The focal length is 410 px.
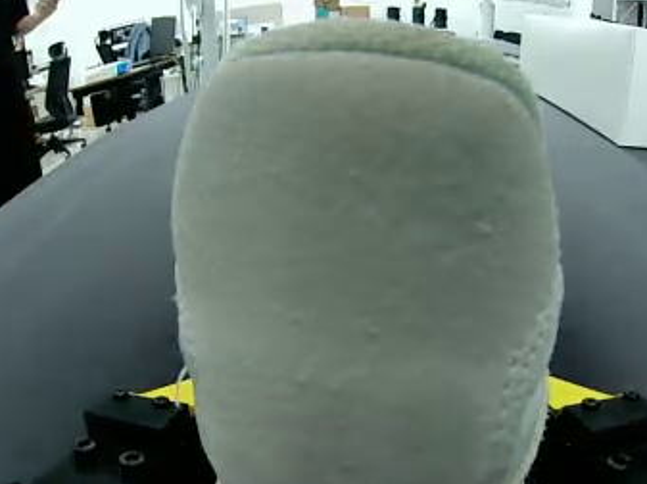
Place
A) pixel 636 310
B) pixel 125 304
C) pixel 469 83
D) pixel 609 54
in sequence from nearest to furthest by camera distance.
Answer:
1. pixel 469 83
2. pixel 636 310
3. pixel 125 304
4. pixel 609 54

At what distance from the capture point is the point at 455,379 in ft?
0.174

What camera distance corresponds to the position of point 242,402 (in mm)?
60

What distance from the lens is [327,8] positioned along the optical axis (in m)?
3.757

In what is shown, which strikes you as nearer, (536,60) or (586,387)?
(586,387)

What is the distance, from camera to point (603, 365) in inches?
5.17

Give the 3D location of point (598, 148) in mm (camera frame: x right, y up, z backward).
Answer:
(290, 99, -350)

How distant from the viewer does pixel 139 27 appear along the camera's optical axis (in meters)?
2.907

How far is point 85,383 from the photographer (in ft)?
0.488

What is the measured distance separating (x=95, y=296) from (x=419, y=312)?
0.685 feet

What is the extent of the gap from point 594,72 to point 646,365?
1.381 ft

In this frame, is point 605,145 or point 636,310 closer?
point 636,310

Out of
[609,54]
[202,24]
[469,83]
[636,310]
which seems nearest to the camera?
[469,83]

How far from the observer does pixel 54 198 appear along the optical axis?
0.336 m

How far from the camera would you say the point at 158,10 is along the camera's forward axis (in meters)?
4.099

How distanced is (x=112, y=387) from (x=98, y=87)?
193.1 centimetres

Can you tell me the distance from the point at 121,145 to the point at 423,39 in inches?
20.03

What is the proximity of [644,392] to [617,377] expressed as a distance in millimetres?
14

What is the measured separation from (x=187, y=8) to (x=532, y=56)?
1.921 meters

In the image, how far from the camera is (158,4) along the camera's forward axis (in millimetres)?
4081

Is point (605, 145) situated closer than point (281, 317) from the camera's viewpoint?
No

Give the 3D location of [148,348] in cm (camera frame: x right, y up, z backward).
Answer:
(-8.0, -4.8, -16.7)

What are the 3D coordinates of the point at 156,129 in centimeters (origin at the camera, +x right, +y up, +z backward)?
(-23.9, 15.3, -51.9)
